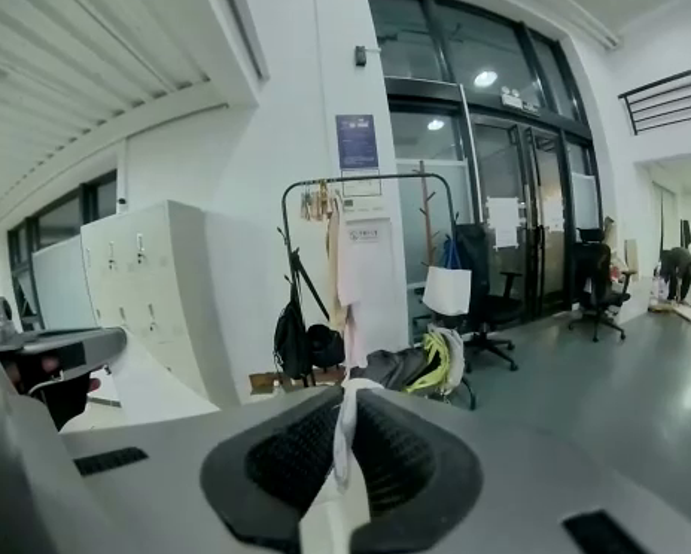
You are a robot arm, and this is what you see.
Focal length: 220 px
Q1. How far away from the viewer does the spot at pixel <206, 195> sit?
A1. 159 centimetres

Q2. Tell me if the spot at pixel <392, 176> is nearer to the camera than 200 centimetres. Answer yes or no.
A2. yes

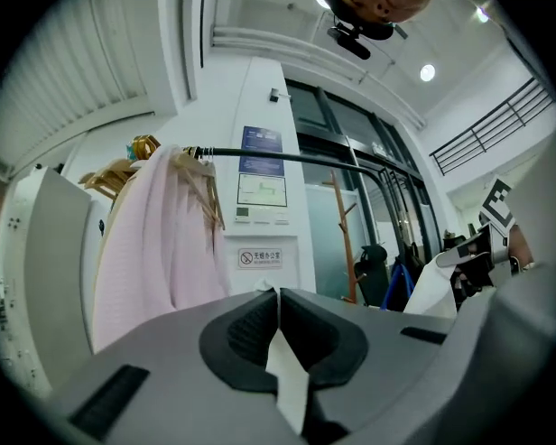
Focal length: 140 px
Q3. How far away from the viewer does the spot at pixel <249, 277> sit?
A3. 71 centimetres

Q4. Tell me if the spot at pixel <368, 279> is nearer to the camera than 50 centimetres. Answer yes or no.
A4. no

